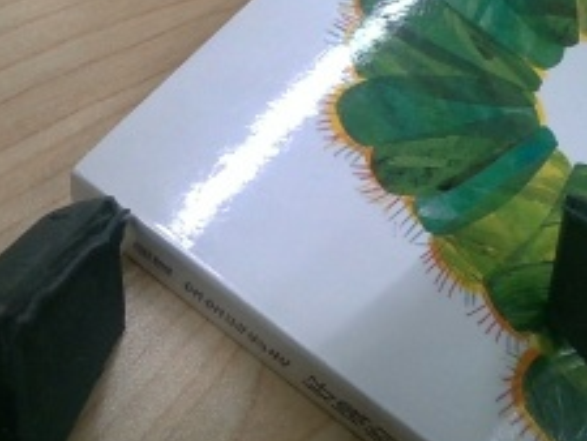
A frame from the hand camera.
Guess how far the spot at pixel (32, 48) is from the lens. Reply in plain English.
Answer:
12.6 cm from the camera.
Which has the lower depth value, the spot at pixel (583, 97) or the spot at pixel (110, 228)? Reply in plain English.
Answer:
the spot at pixel (110, 228)
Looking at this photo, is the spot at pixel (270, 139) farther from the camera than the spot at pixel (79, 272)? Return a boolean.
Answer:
True
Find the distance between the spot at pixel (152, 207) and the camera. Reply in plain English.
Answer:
That's 9.9 cm.
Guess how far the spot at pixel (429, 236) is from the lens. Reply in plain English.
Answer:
10.8 cm.
